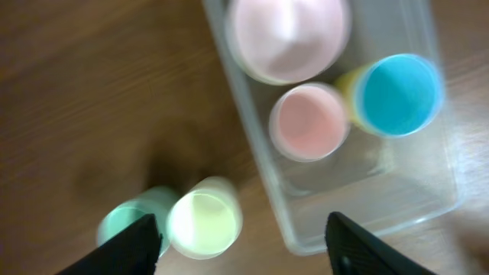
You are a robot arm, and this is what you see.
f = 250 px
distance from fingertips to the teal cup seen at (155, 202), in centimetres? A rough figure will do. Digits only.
23
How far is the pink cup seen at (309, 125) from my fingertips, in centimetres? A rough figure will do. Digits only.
18
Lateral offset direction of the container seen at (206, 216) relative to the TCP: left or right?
left
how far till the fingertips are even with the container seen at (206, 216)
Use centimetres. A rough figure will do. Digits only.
15
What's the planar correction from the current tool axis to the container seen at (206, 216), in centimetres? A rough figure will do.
left: 4, down: 13
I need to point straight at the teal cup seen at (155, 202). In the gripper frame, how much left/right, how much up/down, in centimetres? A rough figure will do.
left: 11, down: 12
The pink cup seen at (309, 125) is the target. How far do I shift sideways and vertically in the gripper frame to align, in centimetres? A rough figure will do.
right: 7, down: 3
